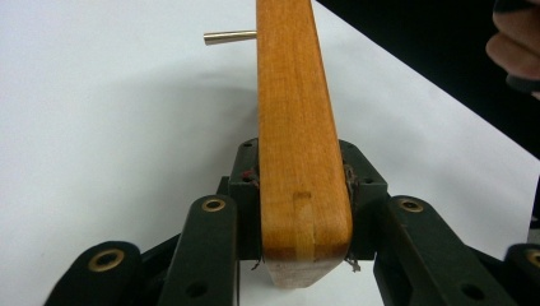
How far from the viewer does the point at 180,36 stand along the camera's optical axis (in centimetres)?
27.6

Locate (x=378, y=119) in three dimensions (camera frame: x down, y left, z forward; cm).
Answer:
(-3.6, -11.5, 29.3)

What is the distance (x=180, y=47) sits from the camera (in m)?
0.27

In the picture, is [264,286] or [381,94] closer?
[264,286]

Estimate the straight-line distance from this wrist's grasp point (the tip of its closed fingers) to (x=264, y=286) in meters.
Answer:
0.09

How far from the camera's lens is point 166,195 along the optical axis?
17.7 centimetres

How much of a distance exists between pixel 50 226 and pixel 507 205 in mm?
371

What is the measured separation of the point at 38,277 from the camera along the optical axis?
0.13m

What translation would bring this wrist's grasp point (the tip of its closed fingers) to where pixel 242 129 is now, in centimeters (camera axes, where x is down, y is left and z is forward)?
(-2.7, 3.2, 11.4)

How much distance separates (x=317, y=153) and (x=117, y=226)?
14.2cm

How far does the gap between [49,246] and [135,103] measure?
111 millimetres

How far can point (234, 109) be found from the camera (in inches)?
9.40

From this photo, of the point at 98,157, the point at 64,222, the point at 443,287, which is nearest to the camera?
the point at 443,287

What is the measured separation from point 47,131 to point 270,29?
174 millimetres

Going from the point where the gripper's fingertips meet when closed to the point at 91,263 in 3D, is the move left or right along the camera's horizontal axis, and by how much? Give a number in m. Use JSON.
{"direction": "left", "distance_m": 0.045}

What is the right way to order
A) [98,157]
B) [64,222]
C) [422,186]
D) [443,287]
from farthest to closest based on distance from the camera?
1. [422,186]
2. [98,157]
3. [64,222]
4. [443,287]

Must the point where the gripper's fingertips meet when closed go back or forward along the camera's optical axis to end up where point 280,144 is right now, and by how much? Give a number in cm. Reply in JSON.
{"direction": "back", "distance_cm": 4.8}

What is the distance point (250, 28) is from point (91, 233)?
10.48 inches

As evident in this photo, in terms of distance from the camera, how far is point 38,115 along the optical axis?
183 mm

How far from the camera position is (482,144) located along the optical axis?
31.9 centimetres

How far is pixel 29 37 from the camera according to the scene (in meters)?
0.22

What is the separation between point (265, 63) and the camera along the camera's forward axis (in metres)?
0.08

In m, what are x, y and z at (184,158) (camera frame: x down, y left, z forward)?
(0.004, 0.061, 0.196)

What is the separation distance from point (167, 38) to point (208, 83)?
0.227 feet

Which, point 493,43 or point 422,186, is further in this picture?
point 422,186

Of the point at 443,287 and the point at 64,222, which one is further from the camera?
the point at 64,222

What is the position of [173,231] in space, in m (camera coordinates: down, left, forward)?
(0.047, 0.058, 0.165)
